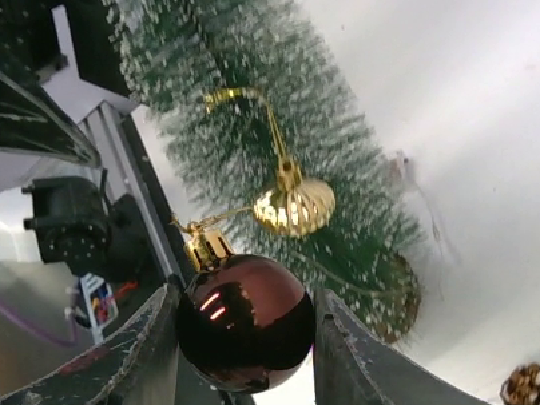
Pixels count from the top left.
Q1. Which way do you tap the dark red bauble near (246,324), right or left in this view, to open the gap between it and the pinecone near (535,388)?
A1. left

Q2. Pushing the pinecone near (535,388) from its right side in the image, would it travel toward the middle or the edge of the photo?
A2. the middle

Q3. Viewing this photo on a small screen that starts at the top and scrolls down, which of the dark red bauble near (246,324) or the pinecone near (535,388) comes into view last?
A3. the pinecone

